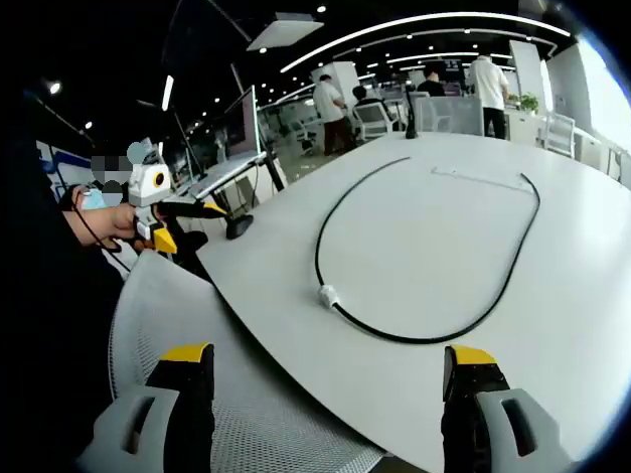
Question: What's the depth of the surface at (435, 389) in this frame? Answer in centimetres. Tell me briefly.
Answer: 14.0 cm, roughly.

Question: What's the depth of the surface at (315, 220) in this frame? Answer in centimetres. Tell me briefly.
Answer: 48.1 cm, roughly.

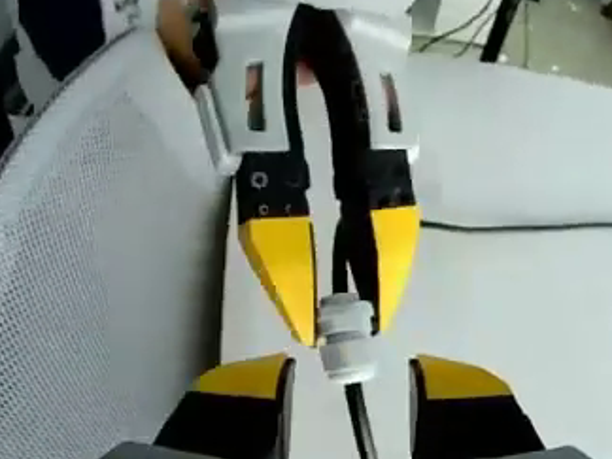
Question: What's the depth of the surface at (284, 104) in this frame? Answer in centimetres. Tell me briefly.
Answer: 13.5 cm, roughly.

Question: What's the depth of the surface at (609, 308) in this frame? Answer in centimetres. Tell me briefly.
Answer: 31.9 cm, roughly.

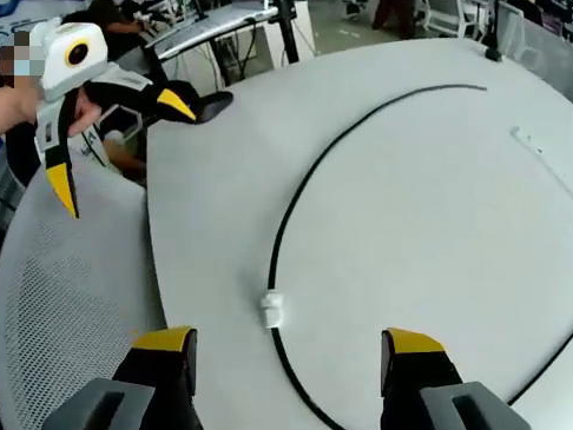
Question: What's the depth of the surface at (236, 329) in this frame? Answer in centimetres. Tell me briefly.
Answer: 20.3 cm, roughly.

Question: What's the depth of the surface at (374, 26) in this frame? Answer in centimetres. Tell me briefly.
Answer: 259.7 cm, roughly.

